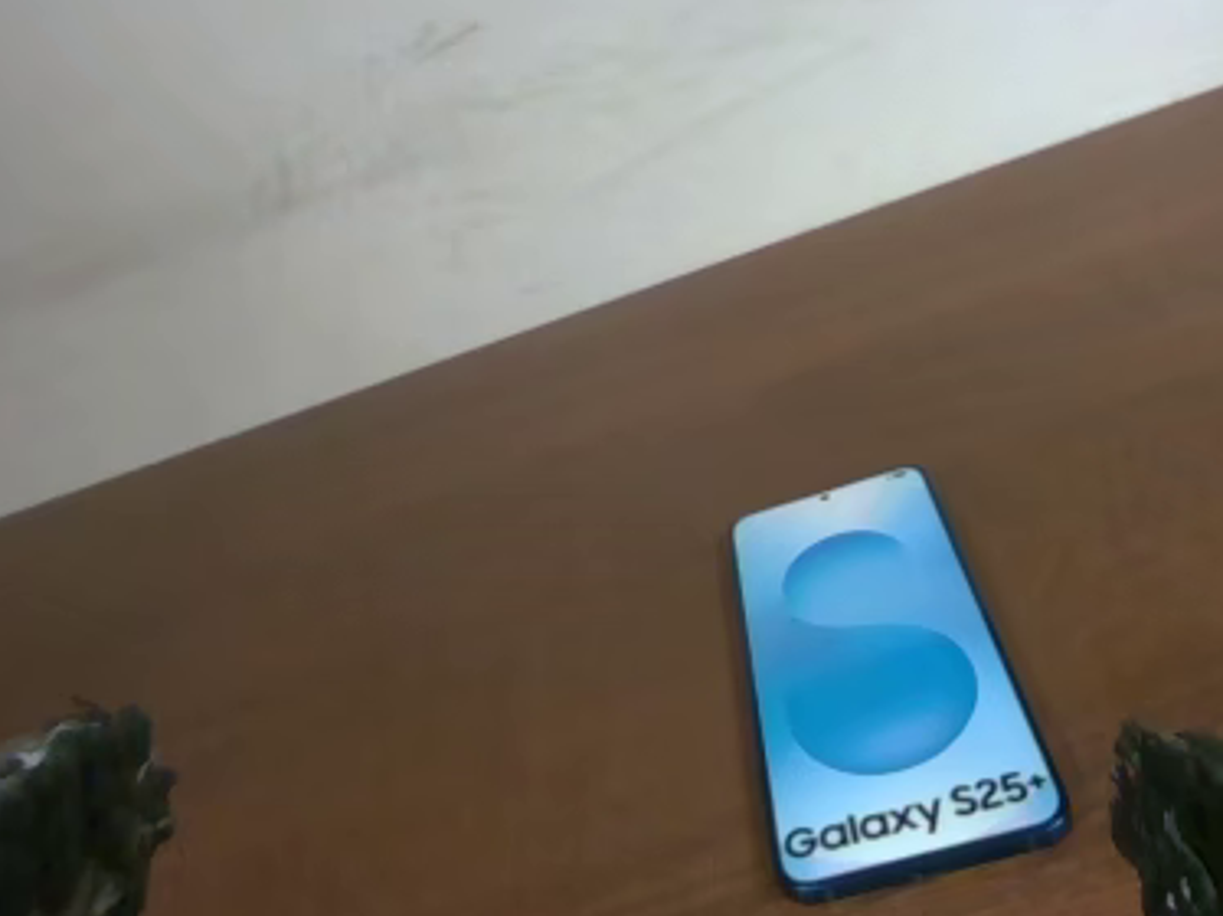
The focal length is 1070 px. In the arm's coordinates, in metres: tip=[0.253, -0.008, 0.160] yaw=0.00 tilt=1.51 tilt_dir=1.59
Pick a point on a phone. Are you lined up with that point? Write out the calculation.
Phone: at (910, 780)
Spot straight below the gripper: below the image
Offset right in the image ≈ 0.013 m
Offset up in the image ≈ 0.132 m
Image right, in the arm's axes = (cos(yaw), sin(yaw)) = (cos(0.00), sin(0.00)) = (1.000, 0.000)
Image up, in the arm's axes = (-sin(yaw), cos(yaw)) = (0.000, 1.000)
Move = offset right · image right + offset up · image up = 0.013 · (1.000, 0.000) + 0.132 · (0.000, 1.000) = (0.013, 0.132) m
Goal = tip + move = (0.253, -0.008) + (0.013, 0.132) = (0.266, 0.124) m
Length of the move = √(0.013² + 0.132²) = 0.133 m
Lined up (within 0.02 m)? 0.133 ≥ 0.02, so no
